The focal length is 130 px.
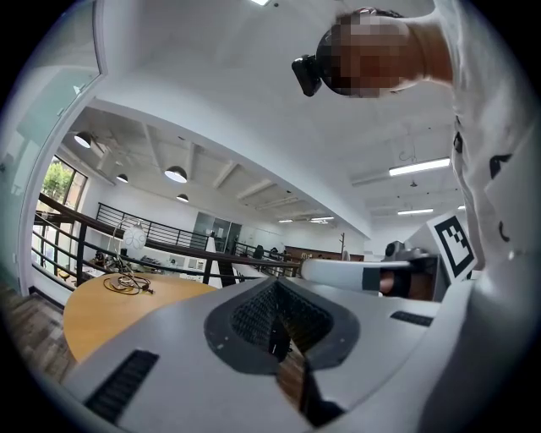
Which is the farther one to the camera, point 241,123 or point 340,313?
point 241,123

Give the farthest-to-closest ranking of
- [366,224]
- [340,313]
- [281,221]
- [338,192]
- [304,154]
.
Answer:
[281,221], [366,224], [338,192], [304,154], [340,313]

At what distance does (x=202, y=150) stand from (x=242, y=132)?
9.552 feet

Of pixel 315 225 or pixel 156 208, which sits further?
pixel 315 225

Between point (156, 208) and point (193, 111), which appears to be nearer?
point (193, 111)

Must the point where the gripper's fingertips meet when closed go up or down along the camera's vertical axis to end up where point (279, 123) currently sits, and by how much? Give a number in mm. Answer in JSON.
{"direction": "up", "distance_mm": 1750}

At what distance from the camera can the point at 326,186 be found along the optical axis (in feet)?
8.75

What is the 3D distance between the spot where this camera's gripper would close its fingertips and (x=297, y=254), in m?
6.59

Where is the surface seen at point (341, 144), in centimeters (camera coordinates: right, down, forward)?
(151.0, -163.0, 245.6)

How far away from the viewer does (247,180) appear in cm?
482.2

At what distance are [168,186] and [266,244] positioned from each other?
5374mm

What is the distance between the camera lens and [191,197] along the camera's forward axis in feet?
16.78

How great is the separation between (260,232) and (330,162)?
4.80 meters

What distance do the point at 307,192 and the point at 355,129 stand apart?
1721 millimetres

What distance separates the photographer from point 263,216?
22.143 ft

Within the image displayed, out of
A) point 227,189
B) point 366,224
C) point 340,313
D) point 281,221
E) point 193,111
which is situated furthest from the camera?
point 281,221

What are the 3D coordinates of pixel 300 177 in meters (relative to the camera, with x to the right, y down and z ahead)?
(0.445, -0.681, 2.129)

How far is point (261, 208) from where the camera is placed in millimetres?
6341

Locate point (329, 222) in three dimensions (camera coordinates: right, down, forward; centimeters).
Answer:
(260.4, 30.4, 582.5)

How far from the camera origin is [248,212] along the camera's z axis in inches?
260.62

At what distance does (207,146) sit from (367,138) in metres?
3.00

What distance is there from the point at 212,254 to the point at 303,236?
5658mm

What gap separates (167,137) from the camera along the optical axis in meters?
2.75

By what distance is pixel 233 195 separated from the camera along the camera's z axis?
243.53 inches

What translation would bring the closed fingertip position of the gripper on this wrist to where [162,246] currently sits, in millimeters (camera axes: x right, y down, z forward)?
(-1037, 223, 827)

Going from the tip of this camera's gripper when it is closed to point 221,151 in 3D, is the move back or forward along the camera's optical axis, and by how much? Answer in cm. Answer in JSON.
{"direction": "forward", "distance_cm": 132.2}

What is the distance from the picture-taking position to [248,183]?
4968 mm
